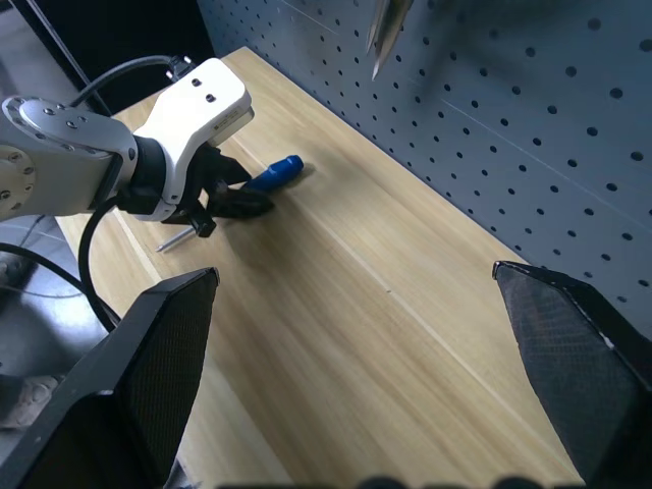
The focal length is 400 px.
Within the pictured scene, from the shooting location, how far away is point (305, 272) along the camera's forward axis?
33.5cm

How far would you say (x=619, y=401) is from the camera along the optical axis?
62 millimetres

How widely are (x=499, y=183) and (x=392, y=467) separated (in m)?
0.208

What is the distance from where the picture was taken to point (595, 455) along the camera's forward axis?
0.068 meters

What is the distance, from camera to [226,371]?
302 millimetres

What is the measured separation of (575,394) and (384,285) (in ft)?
0.812

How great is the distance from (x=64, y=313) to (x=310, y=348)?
961mm

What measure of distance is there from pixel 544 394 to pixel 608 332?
0.075 ft

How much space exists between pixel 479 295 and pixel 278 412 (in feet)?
0.563

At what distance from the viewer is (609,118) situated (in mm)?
200

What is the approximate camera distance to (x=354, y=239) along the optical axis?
0.346 metres

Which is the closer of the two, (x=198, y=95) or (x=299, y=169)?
(x=198, y=95)

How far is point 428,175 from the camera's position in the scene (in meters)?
0.358

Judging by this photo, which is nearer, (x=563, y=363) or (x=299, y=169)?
(x=563, y=363)

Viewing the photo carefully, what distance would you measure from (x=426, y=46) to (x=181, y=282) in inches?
10.00

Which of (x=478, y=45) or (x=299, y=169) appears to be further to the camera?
(x=299, y=169)

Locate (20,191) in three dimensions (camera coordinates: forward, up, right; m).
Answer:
(0.206, 0.028, -0.155)

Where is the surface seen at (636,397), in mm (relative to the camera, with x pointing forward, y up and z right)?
(62, -24, 49)

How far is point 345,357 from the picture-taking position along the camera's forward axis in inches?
11.62

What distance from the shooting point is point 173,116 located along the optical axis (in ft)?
0.886

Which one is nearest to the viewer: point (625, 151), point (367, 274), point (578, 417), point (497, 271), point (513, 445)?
point (578, 417)

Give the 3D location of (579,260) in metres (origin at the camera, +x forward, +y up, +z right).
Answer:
(0.272, -0.010, 0.175)

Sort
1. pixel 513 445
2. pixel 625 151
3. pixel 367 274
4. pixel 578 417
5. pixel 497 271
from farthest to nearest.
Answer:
pixel 367 274 > pixel 513 445 > pixel 625 151 > pixel 497 271 > pixel 578 417
